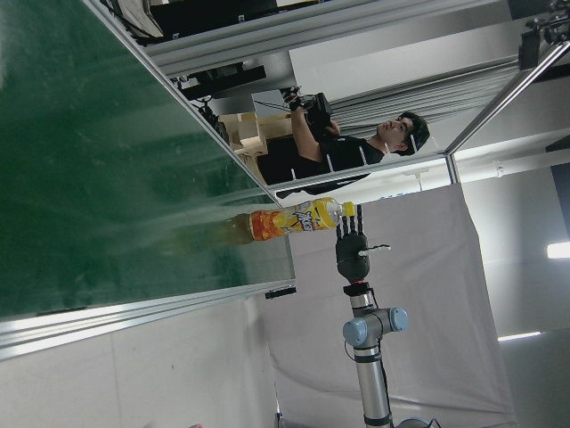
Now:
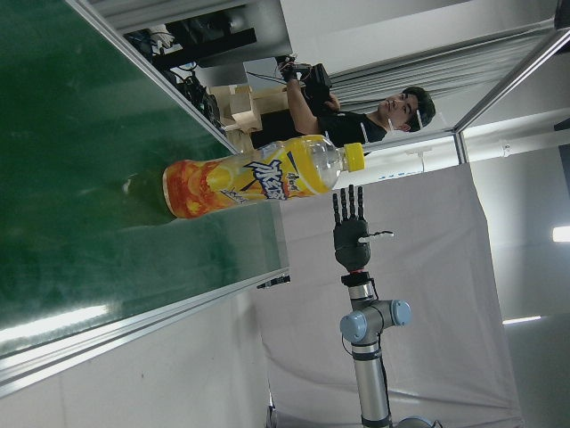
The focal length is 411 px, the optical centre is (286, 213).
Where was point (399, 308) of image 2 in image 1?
[397, 315]
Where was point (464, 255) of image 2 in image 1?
[458, 268]
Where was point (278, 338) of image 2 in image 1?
[284, 348]
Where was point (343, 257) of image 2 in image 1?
[344, 269]
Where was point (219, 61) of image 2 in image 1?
[231, 93]
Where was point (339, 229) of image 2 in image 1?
[341, 244]
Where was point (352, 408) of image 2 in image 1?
[355, 415]
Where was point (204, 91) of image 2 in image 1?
[216, 119]
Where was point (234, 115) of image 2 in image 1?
[242, 140]
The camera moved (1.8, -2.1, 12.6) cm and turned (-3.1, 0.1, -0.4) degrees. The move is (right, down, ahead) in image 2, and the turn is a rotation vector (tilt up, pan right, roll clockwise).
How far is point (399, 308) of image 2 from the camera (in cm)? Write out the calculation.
Match in image 1: (397, 315)
Lens distortion: small
With the camera's turn undone = (397, 315) rotated by (3.1, -0.1, 0.4) degrees = (394, 292)
Shift in y = 292 - 308 = -16 px
Pixels from centre = 292 - 213 = 79 px
Depth = (focal length · move down - pixels from centre · move ahead) / shift = (411 · (-2.1) - 79 · 12.6) / (-16) = (-863.1 - 995.4) / (-16) = -1858.5 / (-16) = 116.2 cm
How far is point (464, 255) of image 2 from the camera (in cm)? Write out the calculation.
Match in image 1: (458, 268)
Lens distortion: small
With the camera's turn undone = (458, 268) rotated by (3.1, -0.1, 0.4) degrees = (456, 247)
Shift in x = 456 - 464 = -8 px, too small to triangulate
Estimated depth ≈ 157.9 cm
